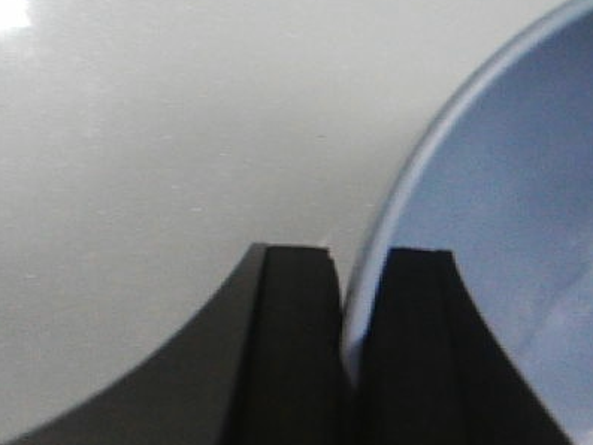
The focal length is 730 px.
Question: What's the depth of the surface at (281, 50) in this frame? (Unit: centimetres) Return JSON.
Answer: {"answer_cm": 30.2}

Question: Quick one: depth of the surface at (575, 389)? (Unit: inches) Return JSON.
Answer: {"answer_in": 6.5}

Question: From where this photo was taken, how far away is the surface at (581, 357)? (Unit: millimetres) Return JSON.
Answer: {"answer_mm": 165}

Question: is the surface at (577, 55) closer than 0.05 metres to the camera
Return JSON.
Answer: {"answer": false}

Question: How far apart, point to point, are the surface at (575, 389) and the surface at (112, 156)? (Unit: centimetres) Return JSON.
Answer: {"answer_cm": 19.9}

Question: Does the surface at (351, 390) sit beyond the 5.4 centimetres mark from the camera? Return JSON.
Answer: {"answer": true}

